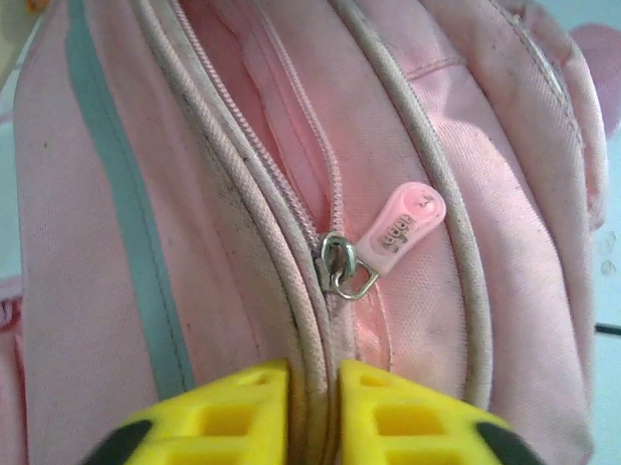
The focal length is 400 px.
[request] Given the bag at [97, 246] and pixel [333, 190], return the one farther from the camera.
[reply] the bag at [97, 246]
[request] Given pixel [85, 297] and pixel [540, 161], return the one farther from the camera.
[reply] pixel [85, 297]
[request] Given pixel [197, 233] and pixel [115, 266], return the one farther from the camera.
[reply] pixel [115, 266]
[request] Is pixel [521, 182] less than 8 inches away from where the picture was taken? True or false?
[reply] true
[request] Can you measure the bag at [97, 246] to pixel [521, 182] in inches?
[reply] 5.6 inches
